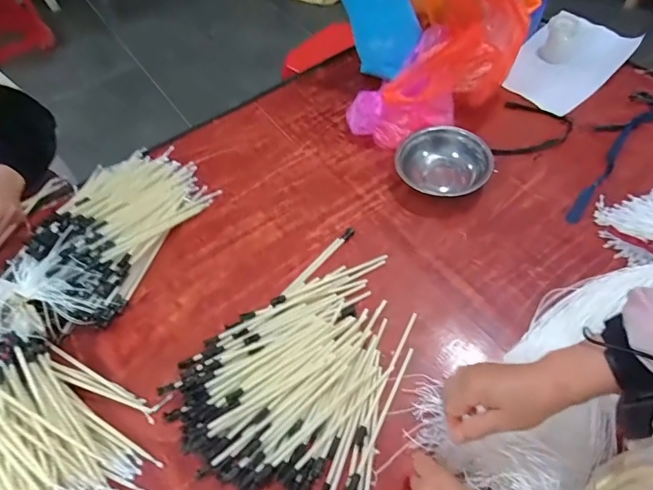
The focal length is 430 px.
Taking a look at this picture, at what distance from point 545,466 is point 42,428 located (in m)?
0.608

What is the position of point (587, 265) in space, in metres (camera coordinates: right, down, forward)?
(0.402, 0.031, 0.649)

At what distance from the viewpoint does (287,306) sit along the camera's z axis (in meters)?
0.645

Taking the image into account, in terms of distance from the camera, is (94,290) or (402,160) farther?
(402,160)

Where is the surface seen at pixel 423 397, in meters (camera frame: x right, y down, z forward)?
(0.128, 0.201, 0.568)

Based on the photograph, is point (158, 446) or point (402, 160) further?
point (402, 160)

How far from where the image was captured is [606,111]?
2.671ft

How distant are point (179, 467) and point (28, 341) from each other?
10.77 inches

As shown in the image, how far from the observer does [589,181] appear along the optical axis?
0.734 meters

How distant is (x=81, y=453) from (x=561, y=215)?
30.58 inches

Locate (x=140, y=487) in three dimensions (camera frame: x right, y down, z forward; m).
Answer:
(-0.232, 0.303, 0.556)

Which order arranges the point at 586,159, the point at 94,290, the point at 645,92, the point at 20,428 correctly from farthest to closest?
the point at 645,92
the point at 586,159
the point at 94,290
the point at 20,428

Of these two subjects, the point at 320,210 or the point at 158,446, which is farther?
the point at 320,210

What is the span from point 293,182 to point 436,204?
26.5 cm

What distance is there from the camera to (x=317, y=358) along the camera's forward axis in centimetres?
58.6

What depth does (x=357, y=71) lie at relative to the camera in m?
0.985

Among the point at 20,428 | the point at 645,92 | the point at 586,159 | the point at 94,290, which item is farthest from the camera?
the point at 645,92

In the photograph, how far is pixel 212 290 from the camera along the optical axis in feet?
2.317

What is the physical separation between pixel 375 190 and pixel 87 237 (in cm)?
47.7

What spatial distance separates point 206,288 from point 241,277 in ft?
0.189

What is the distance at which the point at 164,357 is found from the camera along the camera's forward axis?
25.51 inches

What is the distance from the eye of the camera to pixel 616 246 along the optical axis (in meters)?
0.654

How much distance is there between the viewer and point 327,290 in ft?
2.172
